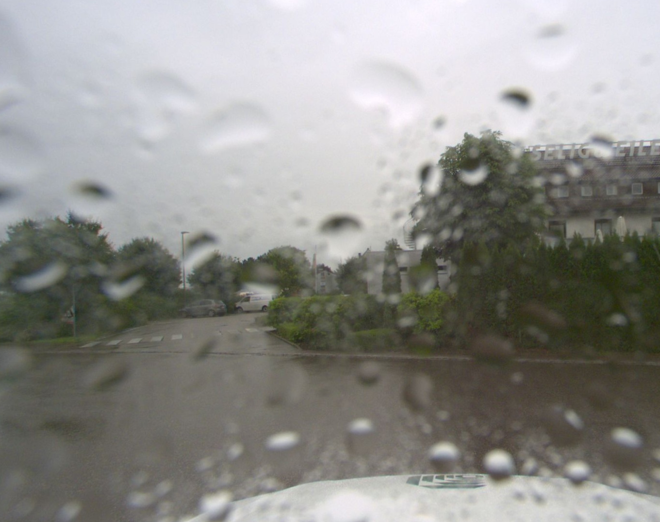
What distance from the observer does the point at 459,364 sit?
12.5 m

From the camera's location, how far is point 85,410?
8114 mm

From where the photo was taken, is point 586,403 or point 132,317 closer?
point 586,403

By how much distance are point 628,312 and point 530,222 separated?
719 centimetres

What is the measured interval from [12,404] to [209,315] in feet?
119

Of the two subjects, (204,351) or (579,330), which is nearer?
(579,330)

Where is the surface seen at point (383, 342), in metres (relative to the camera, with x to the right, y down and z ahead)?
(1.67, 2.40, 13.96)

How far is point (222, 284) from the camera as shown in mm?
53444

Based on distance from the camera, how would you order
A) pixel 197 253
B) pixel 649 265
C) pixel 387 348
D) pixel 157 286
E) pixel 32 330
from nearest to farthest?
pixel 649 265 < pixel 387 348 < pixel 32 330 < pixel 157 286 < pixel 197 253

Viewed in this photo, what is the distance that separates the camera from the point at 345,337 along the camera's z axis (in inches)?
633

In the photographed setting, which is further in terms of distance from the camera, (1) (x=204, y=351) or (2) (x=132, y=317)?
(2) (x=132, y=317)

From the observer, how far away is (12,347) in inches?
1106

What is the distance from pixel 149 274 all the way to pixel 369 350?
37.0 meters

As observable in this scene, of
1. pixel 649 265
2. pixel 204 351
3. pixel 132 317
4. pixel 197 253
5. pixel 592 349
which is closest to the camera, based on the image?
pixel 649 265

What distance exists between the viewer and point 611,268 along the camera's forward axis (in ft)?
33.8

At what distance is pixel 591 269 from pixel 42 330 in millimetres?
26806

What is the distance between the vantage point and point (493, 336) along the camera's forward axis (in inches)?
474

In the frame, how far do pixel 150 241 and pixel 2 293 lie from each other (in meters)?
15.2

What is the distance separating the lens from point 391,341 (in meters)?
14.2

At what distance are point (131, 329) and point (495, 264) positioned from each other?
86.6 feet

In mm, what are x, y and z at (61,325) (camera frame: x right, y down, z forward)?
(-12989, 3346, 27409)

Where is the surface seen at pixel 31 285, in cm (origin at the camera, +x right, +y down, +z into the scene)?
(-1387, 130, 2676)

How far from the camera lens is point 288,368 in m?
11.4
